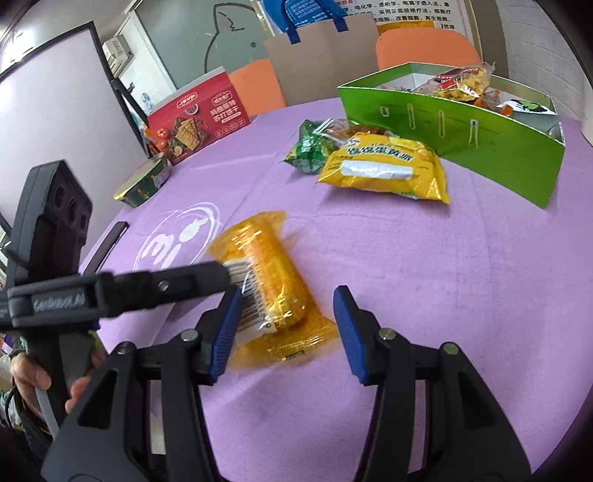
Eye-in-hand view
Input: Point to the red cracker box, then give the depth in cm. If it isn't there, say NOT_FOUND.
Output: (197, 122), 44.9 centimetres
Input: At which pixel can you see a green snack bag, and how far away, in cm? If it isn't there, say NOT_FOUND.
Output: (311, 146), 22.8 centimetres
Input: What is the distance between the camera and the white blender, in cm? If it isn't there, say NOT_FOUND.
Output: NOT_FOUND
Input: Check if the yellow snack bag at pixel (386, 171) is closer to camera than point (345, 297). If it isn't there, say NOT_FOUND.
Output: no
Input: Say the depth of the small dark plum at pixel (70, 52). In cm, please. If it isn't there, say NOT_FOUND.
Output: NOT_FOUND
Input: Which is closer: point (435, 288), point (327, 69)?
Output: That's point (435, 288).
Input: Which has the lower depth value, point (293, 400) or point (458, 133)?
Output: I'd say point (293, 400).
Input: What is the depth value of the orange snack packet at pixel (271, 289), in cm? If it isn't there, say NOT_FOUND.
Output: Maybe 12.1 centimetres.
